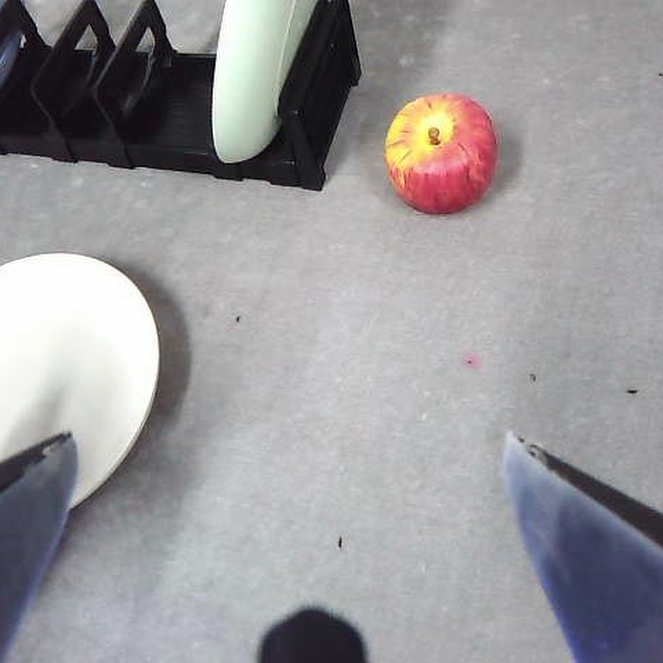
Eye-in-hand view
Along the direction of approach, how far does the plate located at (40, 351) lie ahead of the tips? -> Looks like 30.2cm.
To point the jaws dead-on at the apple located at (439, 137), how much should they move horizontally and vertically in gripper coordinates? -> It's 8.4cm to the right and 4.4cm up.
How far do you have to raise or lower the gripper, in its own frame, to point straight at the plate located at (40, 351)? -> Move the gripper 10.6cm down.
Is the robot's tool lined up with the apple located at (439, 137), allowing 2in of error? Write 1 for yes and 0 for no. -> 0
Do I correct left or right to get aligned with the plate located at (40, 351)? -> Left!
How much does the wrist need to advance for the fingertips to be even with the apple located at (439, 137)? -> It's 28.9cm.
